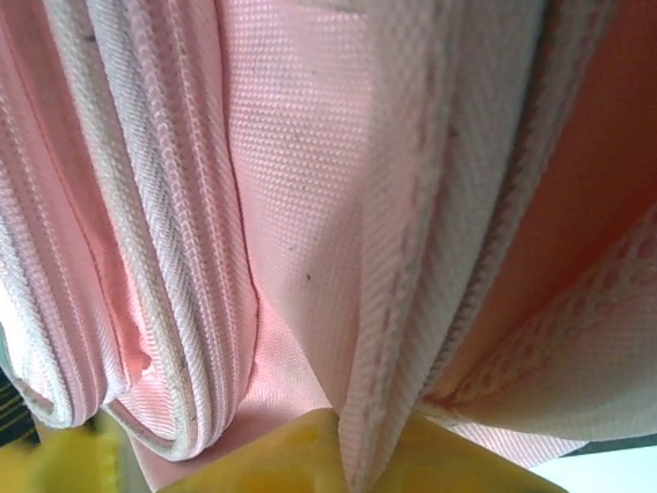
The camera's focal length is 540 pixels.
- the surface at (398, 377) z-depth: 6.7 centimetres
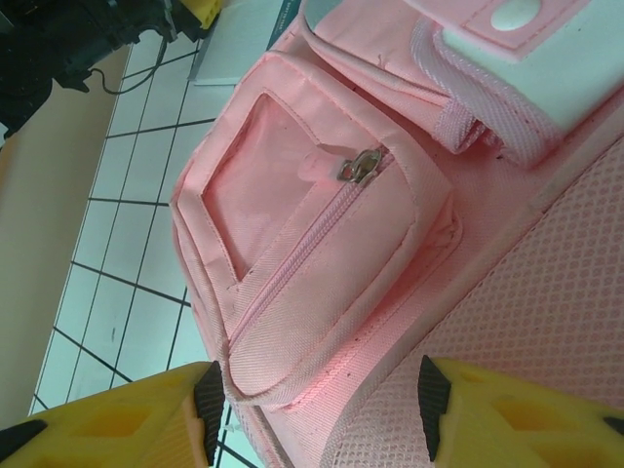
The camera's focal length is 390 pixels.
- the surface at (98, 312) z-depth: 49.5 centimetres
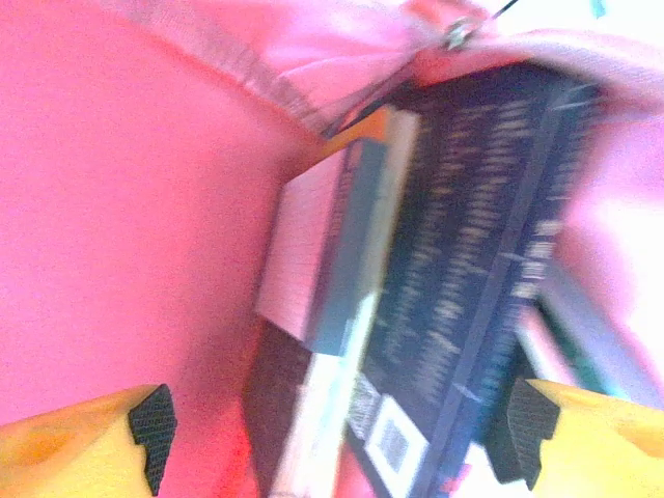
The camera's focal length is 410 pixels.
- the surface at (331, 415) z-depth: 17.2 centimetres
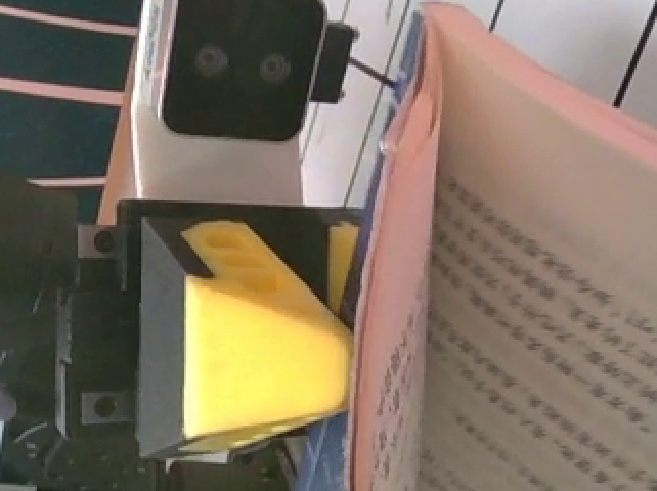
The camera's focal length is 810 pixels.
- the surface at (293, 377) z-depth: 15.7 centimetres
